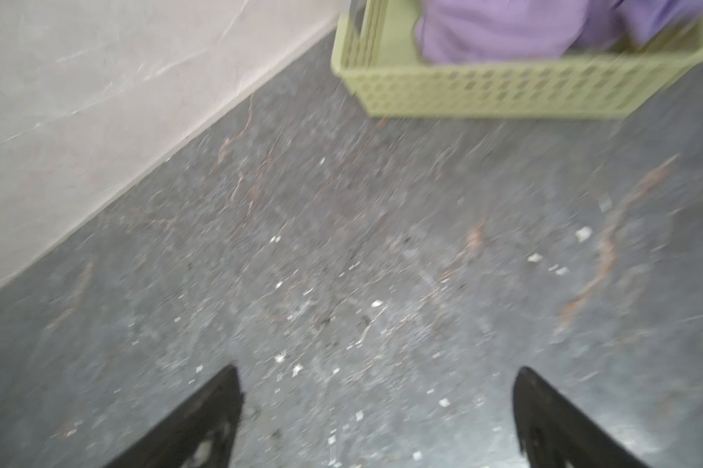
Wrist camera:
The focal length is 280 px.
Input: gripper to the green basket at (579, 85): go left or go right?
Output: right
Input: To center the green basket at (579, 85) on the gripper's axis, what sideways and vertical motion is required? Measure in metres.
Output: 0.174 m to the right, 0.076 m up
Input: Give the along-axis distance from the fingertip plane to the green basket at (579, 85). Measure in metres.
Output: 0.197 m
